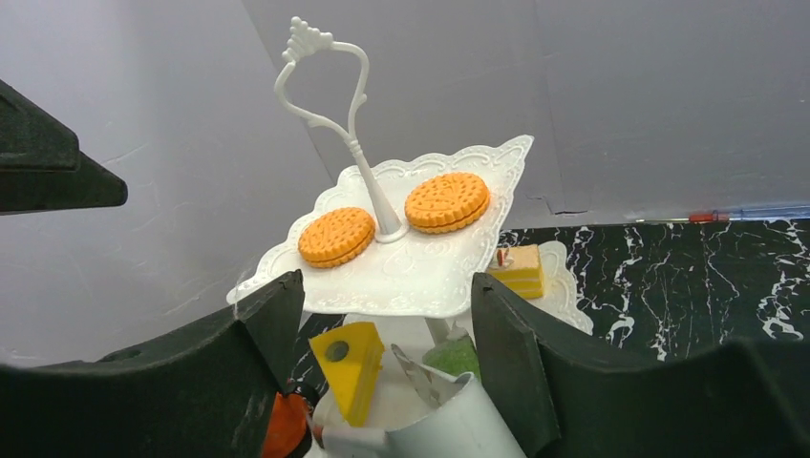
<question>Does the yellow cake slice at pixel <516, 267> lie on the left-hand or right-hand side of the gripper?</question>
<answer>right</answer>
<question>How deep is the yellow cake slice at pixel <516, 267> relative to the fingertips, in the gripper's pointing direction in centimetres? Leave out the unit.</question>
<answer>9.8</answer>
